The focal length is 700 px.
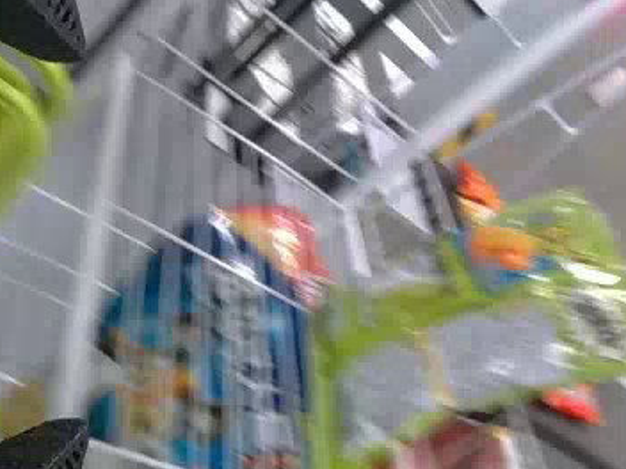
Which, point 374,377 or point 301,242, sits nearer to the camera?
point 374,377

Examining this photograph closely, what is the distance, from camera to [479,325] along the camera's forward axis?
0.409 meters

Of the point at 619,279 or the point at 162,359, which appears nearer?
the point at 619,279

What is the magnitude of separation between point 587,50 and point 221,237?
1.886 meters

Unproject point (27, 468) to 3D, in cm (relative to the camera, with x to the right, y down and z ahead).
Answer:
(-5.2, 4.3, 13.2)

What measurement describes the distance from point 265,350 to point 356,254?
0.513ft

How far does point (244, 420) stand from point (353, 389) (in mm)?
105

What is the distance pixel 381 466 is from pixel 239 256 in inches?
7.82

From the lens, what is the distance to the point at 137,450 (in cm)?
51.4

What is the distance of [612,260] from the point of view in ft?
1.388

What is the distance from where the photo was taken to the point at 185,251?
0.583 meters

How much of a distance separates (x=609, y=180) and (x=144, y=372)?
5.561 ft

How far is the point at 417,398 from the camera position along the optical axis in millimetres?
406

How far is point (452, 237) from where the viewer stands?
0.471 meters

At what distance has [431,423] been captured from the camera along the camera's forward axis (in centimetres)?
40.1

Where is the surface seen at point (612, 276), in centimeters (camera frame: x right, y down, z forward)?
(18.2, 2.5, 41.4)

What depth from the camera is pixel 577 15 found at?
0.571m

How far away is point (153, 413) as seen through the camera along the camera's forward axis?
1.732 ft

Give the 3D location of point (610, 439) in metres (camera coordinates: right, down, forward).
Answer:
(0.621, 0.430, 1.413)

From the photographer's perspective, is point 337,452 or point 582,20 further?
point 582,20

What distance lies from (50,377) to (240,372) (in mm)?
178
